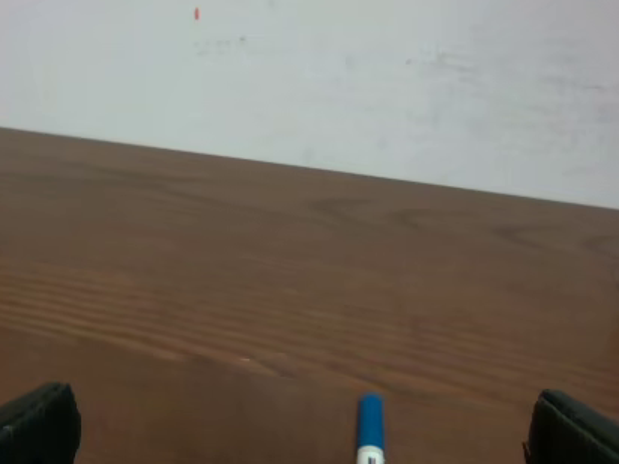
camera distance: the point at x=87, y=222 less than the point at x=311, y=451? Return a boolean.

false

